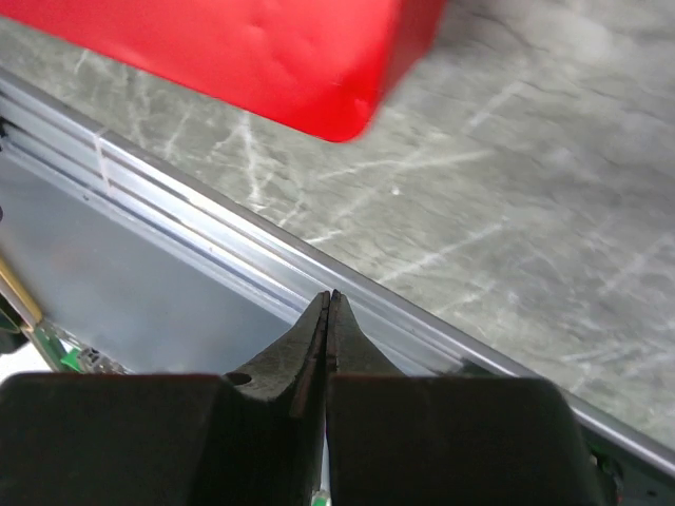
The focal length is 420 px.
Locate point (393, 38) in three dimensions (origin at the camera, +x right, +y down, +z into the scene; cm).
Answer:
(1.2, -5.3, 10.2)

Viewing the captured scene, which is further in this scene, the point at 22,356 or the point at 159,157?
the point at 22,356

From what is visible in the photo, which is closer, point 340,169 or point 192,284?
point 340,169

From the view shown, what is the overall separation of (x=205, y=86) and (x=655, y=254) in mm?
193

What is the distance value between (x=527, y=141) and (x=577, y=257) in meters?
0.065

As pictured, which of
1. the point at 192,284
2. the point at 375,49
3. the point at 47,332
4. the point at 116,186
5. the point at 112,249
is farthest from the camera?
the point at 47,332

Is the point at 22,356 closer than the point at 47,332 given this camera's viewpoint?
No

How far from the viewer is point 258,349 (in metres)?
0.408

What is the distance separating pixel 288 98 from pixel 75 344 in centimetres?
77.0

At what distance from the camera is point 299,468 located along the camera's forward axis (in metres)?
0.066

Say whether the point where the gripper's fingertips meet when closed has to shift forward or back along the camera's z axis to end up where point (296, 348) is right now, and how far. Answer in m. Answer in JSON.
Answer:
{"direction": "back", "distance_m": 0.056}

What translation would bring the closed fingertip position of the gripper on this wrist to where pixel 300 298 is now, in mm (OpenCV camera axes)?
(-29, 18, 169)

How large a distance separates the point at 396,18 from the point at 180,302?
1.245 feet

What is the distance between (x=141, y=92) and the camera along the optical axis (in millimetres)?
246

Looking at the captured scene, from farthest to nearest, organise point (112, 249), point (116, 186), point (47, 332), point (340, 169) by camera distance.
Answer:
1. point (47, 332)
2. point (112, 249)
3. point (116, 186)
4. point (340, 169)

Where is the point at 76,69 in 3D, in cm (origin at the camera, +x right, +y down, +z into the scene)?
(-16.8, -11.4, 25.7)

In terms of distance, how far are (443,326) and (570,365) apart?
7.7 cm

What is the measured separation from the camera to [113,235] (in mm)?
381

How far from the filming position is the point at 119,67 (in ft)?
0.789

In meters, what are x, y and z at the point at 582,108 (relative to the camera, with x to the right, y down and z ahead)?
(0.089, -0.054, 0.154)

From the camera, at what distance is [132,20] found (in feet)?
0.413

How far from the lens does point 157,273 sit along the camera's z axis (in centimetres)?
39.4

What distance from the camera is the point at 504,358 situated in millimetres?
266

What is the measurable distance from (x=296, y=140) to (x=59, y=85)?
0.182 meters

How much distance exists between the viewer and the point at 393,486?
0.029 m

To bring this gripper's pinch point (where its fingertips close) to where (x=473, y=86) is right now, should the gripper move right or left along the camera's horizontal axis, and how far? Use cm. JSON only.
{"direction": "right", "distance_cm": 5.6}

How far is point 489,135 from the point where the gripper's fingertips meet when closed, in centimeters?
9.8
